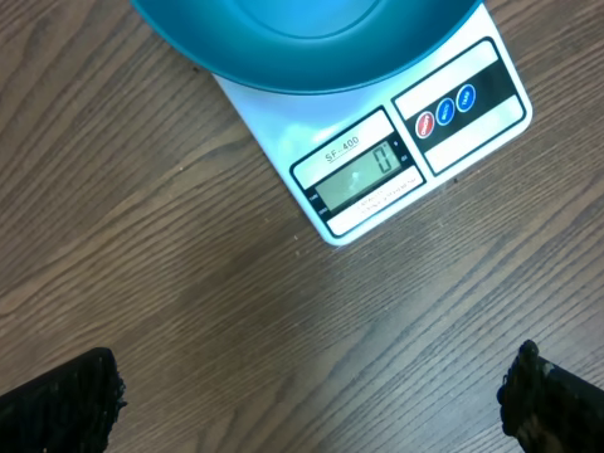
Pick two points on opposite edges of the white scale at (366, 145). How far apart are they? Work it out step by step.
Real span ≈ 15.2 cm
Opposite edges: (274, 165), (494, 26)
Apparent span = sqrt((494 - 274)^2 + (165 - 26)^2) = 260 px
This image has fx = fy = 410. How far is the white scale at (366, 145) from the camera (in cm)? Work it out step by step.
Distance = focal length * real span / apparent span = 410 * 15.2 / 260 = 24.0 cm
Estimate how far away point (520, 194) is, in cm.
27.5
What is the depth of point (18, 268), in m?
0.278
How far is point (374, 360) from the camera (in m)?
0.294
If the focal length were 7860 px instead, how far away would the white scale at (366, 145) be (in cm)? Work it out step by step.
Distance = focal length * real span / apparent span = 7860 * 15.2 / 260 = 459.5 cm
